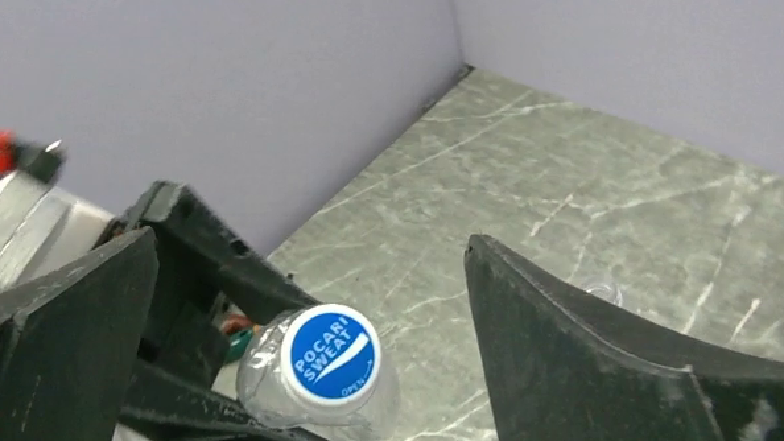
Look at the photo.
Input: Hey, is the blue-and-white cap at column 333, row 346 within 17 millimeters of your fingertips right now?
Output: no
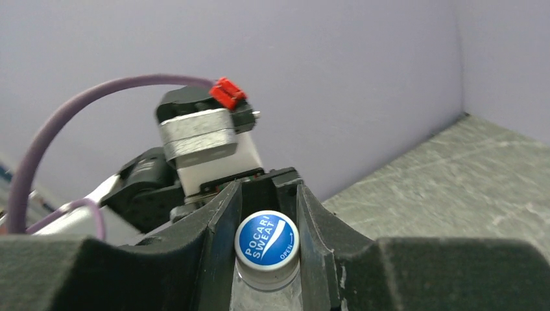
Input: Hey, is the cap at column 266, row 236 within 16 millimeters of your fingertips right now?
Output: no
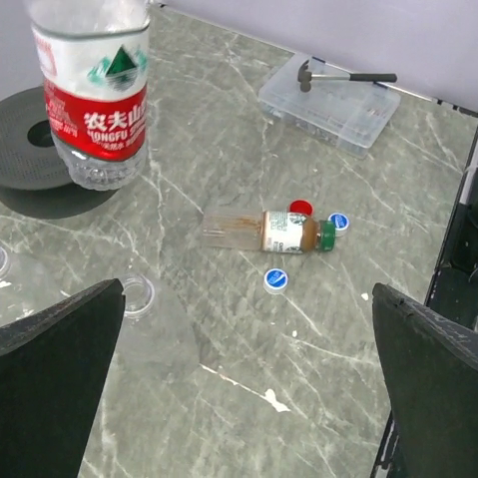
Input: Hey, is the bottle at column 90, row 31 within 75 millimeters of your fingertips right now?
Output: no
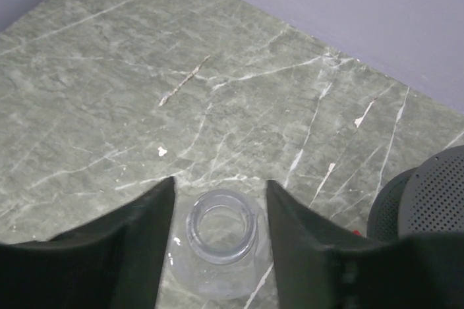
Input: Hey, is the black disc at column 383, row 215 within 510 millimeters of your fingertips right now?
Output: yes
